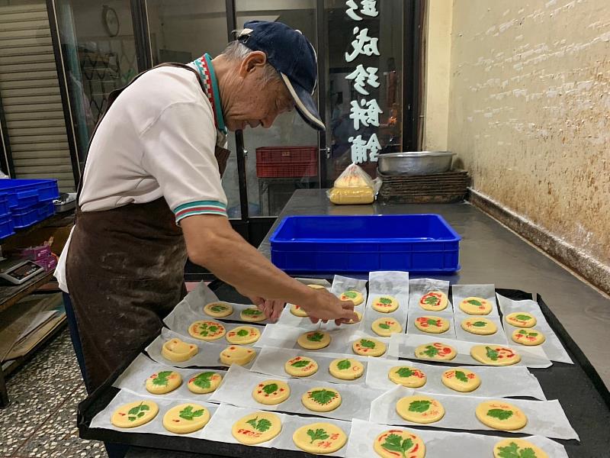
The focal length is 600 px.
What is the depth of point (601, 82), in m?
1.406
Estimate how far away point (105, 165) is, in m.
1.223
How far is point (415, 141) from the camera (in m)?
3.460
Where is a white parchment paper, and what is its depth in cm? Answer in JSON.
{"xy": [467, 418], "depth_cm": 102.0}
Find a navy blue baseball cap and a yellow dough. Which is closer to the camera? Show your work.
Navy blue baseball cap: at (288, 62), depth ≈ 117.6 cm
Yellow dough: at (501, 415), depth ≈ 100.1 cm
Depths: 100.1 < 117.6
Closer: yellow dough
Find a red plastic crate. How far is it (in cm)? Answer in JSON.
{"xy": [287, 162], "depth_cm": 375.4}
